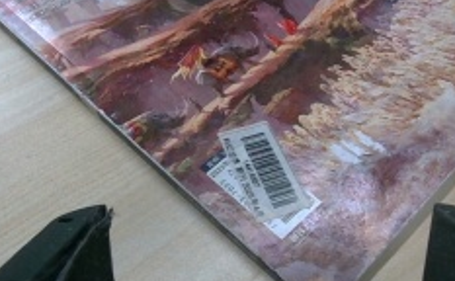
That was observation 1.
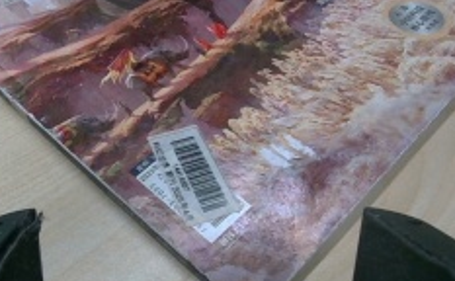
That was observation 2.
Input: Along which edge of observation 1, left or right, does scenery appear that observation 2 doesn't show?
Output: left
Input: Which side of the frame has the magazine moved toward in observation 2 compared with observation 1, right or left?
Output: left
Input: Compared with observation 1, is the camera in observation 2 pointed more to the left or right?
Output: right
